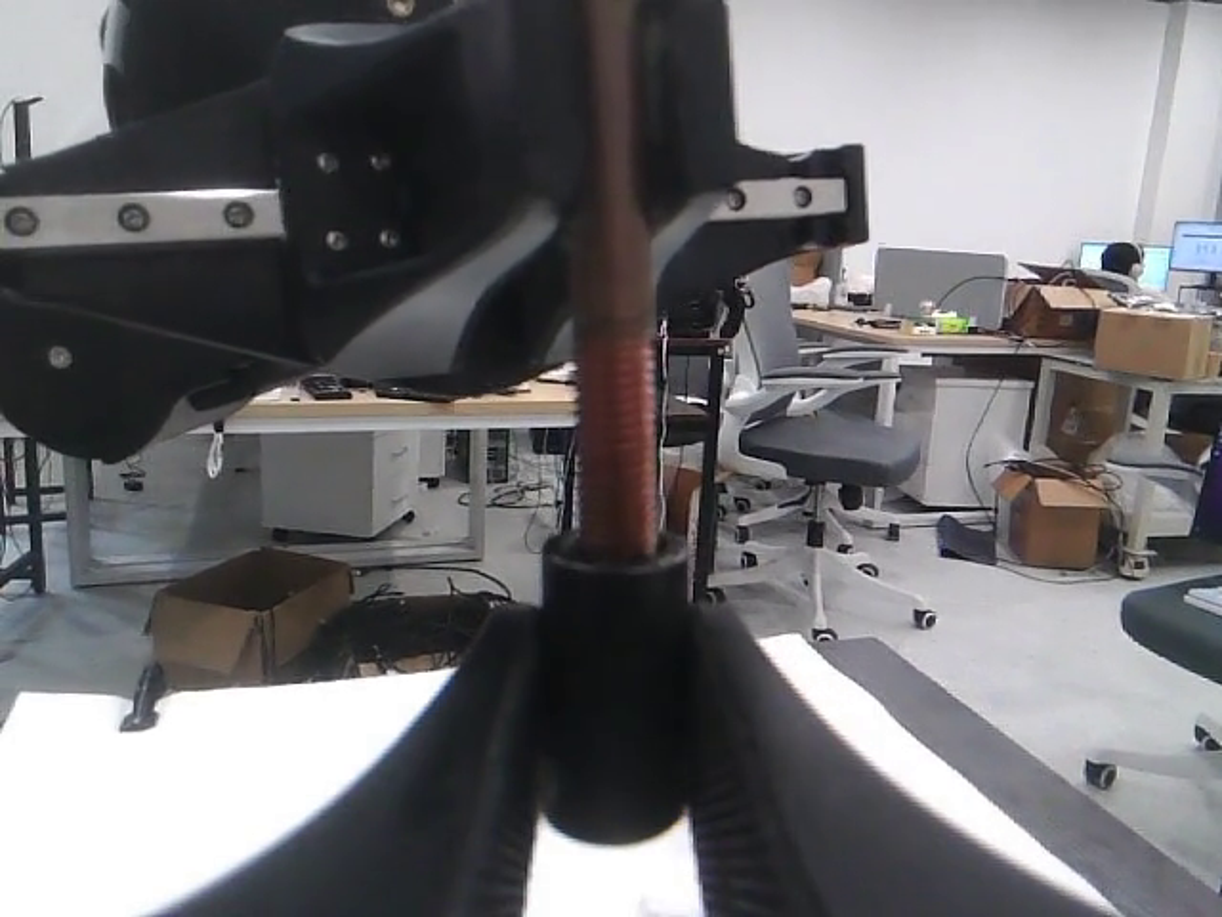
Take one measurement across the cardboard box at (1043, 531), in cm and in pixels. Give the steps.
Physical span: about 31.7 cm
Opposite edges: (1036, 567), (1055, 479)
Span in the image = sqrt((1055 - 1036)^2 + (567 - 479)^2) = 90 px
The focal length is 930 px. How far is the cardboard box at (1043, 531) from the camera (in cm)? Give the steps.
Distance from the camera = focal length * physical span / span in the image = 930 * 31.7 / 90 = 327.6 cm
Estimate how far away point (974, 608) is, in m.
2.86
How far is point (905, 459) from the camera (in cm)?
258.1
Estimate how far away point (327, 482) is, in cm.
313.6
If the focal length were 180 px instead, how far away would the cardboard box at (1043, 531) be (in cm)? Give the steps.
Distance from the camera = focal length * physical span / span in the image = 180 * 31.7 / 90 = 63.4 cm
